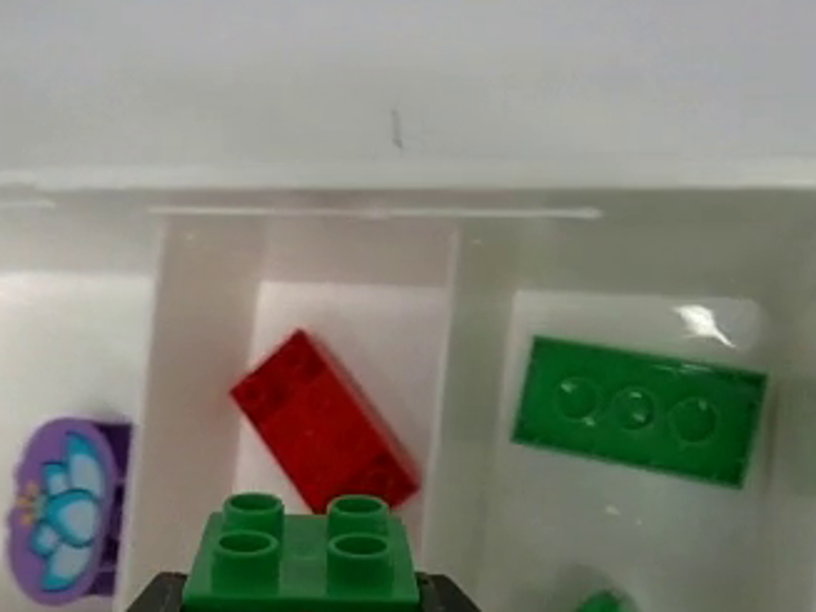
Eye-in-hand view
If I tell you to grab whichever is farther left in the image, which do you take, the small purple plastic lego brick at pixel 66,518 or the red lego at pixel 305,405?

The small purple plastic lego brick

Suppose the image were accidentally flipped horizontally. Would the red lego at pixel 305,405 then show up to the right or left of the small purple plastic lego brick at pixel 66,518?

Left

